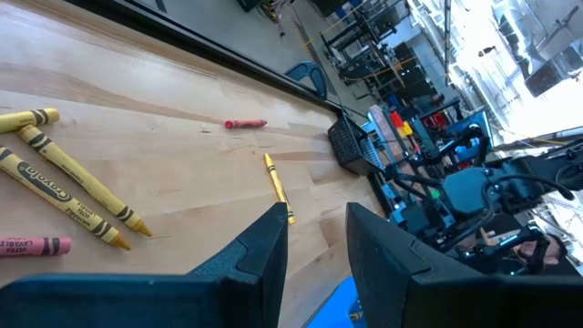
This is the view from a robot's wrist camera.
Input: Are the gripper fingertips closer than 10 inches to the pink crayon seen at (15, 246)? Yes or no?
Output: Yes.
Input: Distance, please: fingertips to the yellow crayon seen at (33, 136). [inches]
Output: 6.7
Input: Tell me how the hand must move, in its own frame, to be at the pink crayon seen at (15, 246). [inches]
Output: left by 5.5; down by 1.0; forward by 0.7
